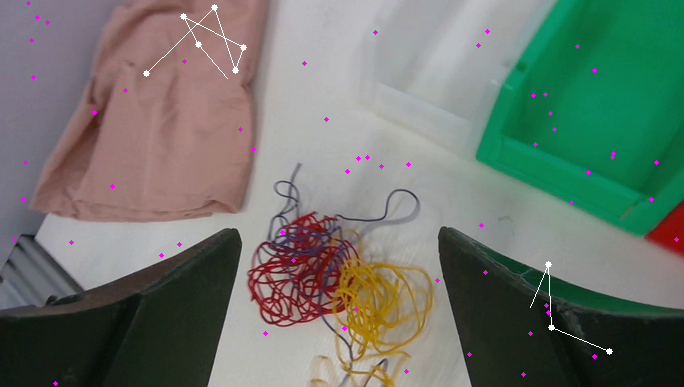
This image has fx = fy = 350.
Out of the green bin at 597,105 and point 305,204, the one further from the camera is point 305,204.
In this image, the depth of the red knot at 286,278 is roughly 35 centimeters.
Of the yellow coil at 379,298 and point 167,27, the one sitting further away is point 167,27.
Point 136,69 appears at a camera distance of 48 centimeters.
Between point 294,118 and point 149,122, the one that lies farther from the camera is point 149,122.
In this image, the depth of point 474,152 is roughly 28 centimeters.
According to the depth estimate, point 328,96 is 39 centimeters from the camera.
